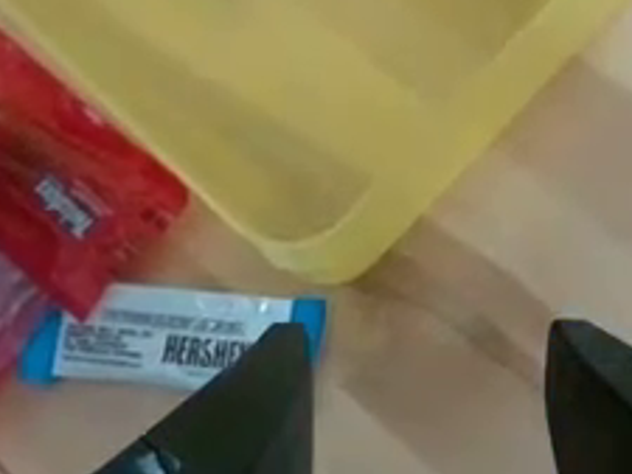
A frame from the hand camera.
The estimated depth of the point at 133,194 from the camera is 288 mm.
The estimated depth of the point at 105,290 from the camera is 280 mm.
The estimated depth of the point at 571,422 from the camera is 101 mm.
The estimated depth of the point at 91,436 from the camera is 280 mm.
The estimated depth of the point at 613,242 from the camera is 272 mm.
